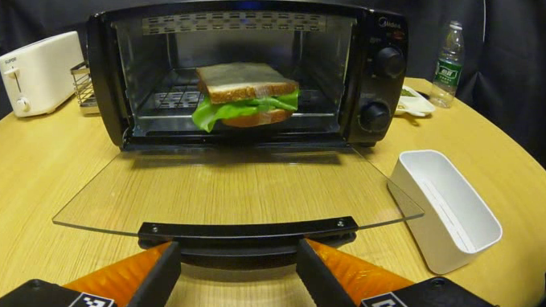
**Question:** From where this photo was taken, how far away is the black electric oven at x=245, y=70? (Unit: centimetres) Answer in JSON.
**Answer:** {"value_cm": 27.7}

**Question:** Checking: how far is the white toaster at x=40, y=72 from my camera right now? (Unit: centimetres) Answer in JSON.
**Answer:** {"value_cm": 28.2}

**Question:** What is the depth value of the white rectangular tub at x=446, y=210? (Unit: centimetres) Answer in JSON.
**Answer:** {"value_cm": 21.3}

**Question:** I'd like the distance from the camera to point x=34, y=181. (Unit: centimetres) Answer in JSON.
**Answer:** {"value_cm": 20.5}

**Question:** I want to know how far point x=359, y=101 is from the camera. (Unit: centimetres) Answer in JSON.
**Answer:** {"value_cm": 25.5}

